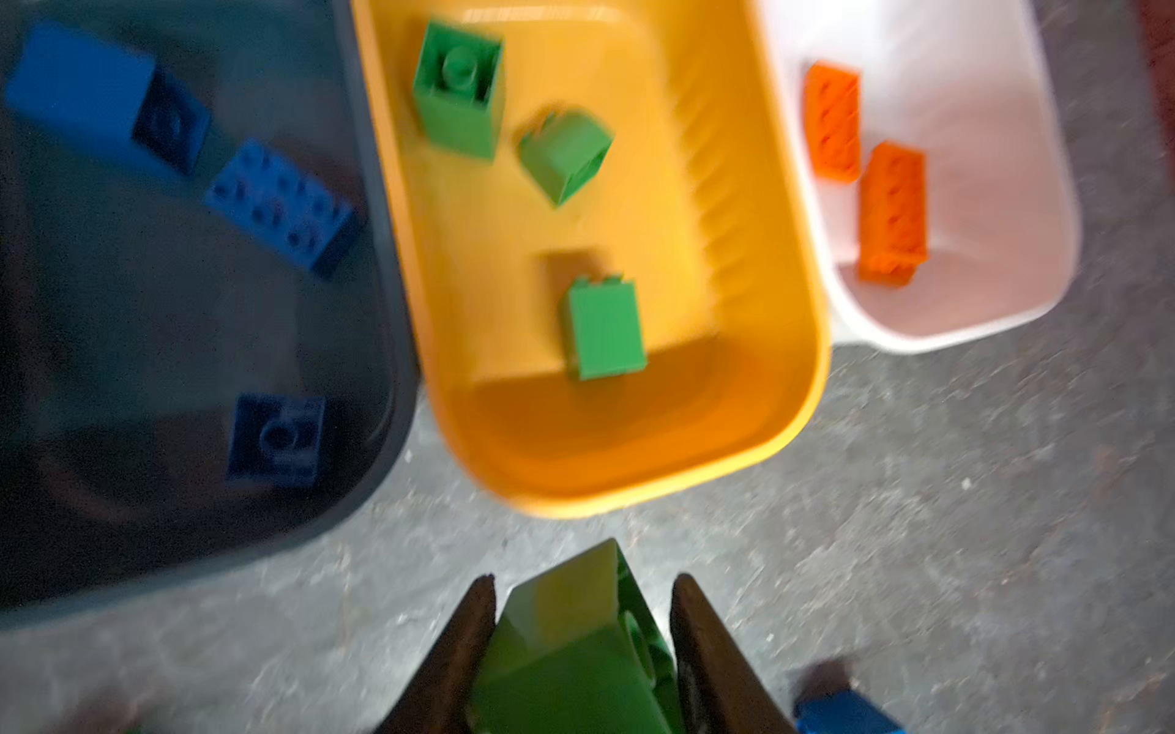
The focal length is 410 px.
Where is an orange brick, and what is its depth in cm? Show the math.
Location: (834, 85)
Opposite edges: (831, 66), (833, 179)
Size in the image = √((833 − 831)² + (179 − 66)²) = 113 px
Real size ≈ 6.7 cm
Distance from the camera = focal length × real size ÷ size in the image = 410 × 6.7 ÷ 113 = 24.3 cm
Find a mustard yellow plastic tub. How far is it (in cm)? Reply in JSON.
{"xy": [683, 218], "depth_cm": 23.4}
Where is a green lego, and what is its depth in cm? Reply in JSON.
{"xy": [459, 87], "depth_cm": 17.5}
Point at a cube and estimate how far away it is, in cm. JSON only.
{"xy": [601, 317], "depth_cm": 18.6}
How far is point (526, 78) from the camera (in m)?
0.220
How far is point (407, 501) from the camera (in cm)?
19.6
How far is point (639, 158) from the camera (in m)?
0.231
